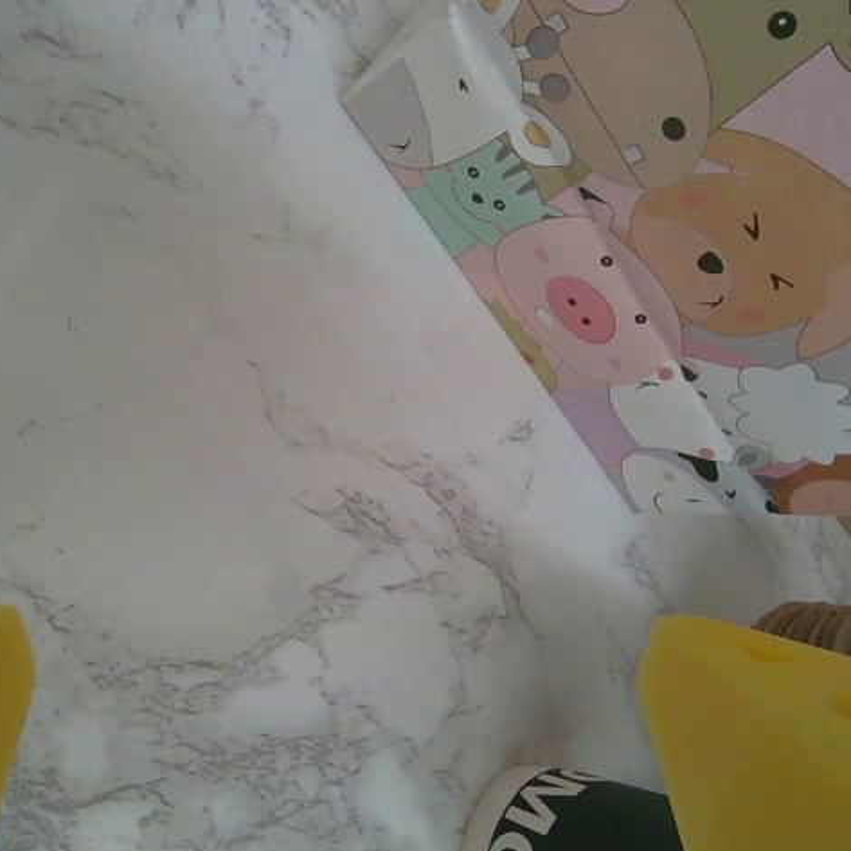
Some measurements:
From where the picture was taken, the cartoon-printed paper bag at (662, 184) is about 7.2 inches away.
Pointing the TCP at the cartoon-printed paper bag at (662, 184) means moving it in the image up.
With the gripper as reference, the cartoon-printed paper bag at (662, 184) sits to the right.
